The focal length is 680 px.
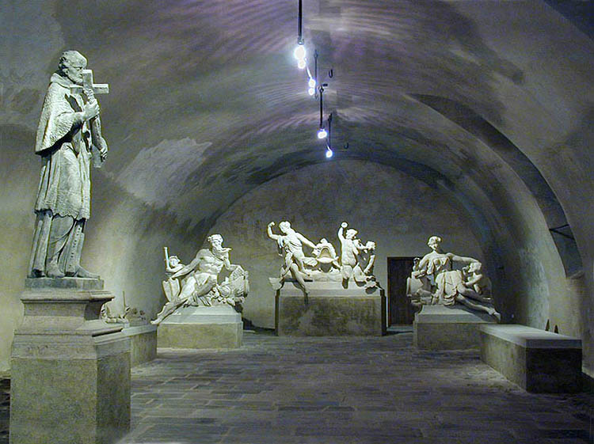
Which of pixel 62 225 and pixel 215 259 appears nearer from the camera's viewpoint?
pixel 62 225

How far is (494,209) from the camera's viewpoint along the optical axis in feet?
55.2

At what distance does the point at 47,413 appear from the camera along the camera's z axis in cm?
525

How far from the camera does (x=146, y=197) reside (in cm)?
1508

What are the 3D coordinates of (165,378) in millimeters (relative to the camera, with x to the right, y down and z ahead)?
(-1819, 2177, 9406)

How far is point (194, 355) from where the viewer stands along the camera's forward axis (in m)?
12.3

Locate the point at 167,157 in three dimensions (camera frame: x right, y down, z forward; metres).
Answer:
(-2.71, -1.34, 14.17)

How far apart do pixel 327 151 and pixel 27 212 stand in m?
9.41

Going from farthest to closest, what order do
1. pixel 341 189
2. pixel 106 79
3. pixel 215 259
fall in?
pixel 341 189 → pixel 215 259 → pixel 106 79

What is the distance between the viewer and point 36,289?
18.0 feet

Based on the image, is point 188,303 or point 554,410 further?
point 188,303

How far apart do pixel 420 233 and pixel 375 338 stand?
566 cm

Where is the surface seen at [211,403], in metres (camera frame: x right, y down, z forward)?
(-0.95, 2.03, 7.60)

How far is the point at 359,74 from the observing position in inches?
481

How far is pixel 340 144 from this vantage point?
62.3ft

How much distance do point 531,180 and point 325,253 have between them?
6.45 metres

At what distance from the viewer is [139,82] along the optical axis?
34.3ft

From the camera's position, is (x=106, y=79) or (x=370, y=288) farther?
(x=370, y=288)

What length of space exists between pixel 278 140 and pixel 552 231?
7.14 meters

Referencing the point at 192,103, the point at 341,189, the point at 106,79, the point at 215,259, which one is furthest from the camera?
the point at 341,189

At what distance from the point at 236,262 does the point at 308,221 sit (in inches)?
102

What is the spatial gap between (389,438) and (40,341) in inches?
121

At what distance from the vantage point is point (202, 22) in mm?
9195
